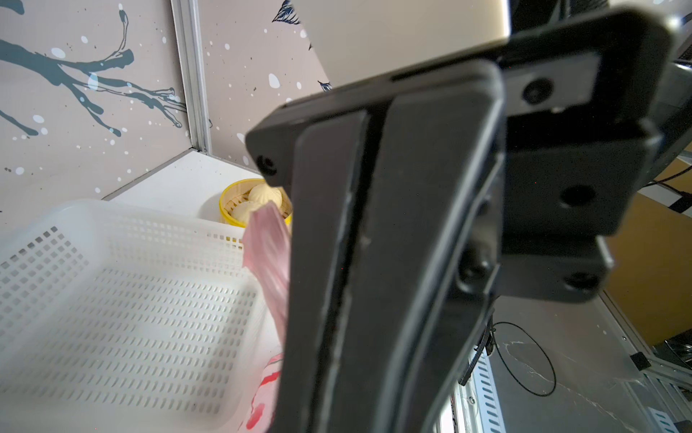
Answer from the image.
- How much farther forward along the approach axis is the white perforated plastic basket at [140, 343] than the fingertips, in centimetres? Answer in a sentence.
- I'd say 16.8 centimeters.
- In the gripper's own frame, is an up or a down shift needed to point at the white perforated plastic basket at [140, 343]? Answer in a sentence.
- It's down.
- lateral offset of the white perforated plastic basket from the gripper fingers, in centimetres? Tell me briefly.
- Best guess: 29.1 centimeters to the left.
